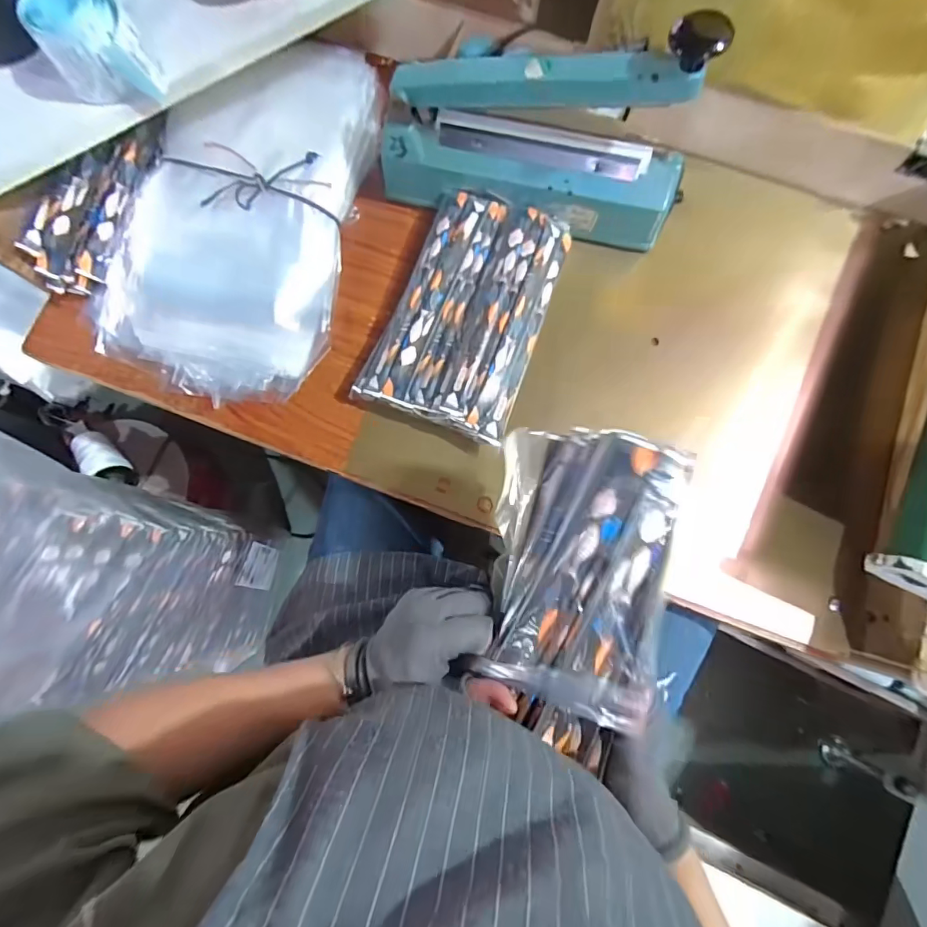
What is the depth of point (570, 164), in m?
0.395
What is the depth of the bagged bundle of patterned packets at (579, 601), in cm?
31.5
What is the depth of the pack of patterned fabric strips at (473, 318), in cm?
48.5
